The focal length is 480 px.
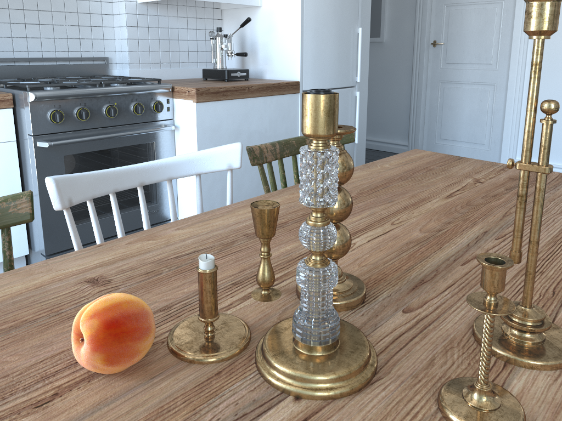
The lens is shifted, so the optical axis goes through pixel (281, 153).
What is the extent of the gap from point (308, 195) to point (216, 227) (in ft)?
1.60

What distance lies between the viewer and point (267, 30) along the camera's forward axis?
304cm

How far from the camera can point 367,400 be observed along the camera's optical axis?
19.2 inches

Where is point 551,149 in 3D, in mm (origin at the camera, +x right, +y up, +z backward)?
(2292, 26, -4089)

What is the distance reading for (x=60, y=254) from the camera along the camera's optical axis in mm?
2169

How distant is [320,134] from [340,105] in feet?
9.10

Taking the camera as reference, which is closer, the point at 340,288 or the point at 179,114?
the point at 340,288

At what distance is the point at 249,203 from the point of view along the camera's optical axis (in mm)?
1098

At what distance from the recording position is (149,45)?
2918 mm

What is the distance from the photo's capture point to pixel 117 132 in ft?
7.51

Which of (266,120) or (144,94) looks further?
(266,120)

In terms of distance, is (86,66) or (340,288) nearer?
(340,288)

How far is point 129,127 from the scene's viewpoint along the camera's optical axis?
233cm

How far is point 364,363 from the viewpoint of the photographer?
519 millimetres

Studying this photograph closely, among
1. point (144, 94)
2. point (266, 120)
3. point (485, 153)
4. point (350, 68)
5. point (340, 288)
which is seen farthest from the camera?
point (485, 153)

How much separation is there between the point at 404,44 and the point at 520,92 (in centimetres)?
121

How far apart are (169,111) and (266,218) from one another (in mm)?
1934

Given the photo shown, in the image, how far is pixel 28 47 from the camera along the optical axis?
2.56 meters

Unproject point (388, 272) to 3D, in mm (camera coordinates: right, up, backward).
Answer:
(172, -191, -770)

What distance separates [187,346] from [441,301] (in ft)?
1.17

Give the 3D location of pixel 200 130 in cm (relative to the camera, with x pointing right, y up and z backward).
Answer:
(-41, 11, -242)

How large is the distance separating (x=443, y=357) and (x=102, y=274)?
51 centimetres

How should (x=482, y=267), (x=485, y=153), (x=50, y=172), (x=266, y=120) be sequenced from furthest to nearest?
(x=485, y=153), (x=266, y=120), (x=50, y=172), (x=482, y=267)
